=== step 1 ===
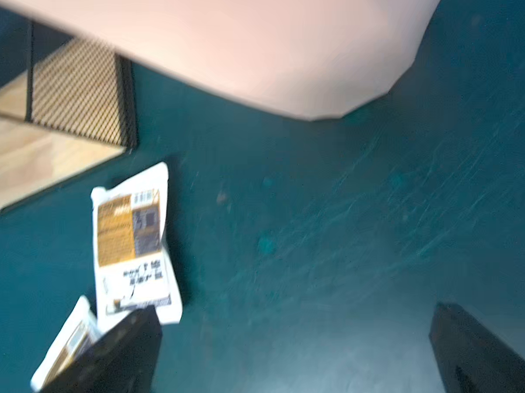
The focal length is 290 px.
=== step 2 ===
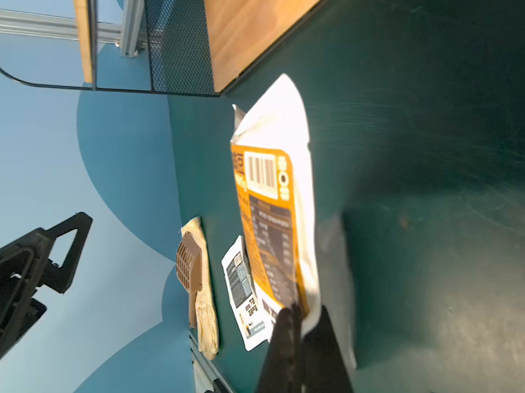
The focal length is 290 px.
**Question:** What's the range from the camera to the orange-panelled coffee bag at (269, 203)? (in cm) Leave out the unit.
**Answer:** 9.1

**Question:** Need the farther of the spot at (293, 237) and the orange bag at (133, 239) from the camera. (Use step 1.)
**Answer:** orange bag at (133, 239)

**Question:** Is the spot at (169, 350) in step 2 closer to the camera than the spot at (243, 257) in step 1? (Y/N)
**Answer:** N

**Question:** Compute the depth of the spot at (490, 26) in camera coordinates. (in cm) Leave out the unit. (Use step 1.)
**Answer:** 17.5

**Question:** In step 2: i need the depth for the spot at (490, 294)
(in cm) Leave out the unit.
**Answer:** 14.4

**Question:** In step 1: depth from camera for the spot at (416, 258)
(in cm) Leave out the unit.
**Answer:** 18.9

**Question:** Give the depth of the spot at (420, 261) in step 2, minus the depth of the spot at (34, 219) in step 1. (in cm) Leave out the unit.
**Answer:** -19.5

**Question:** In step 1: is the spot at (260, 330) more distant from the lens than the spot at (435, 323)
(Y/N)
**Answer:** Y

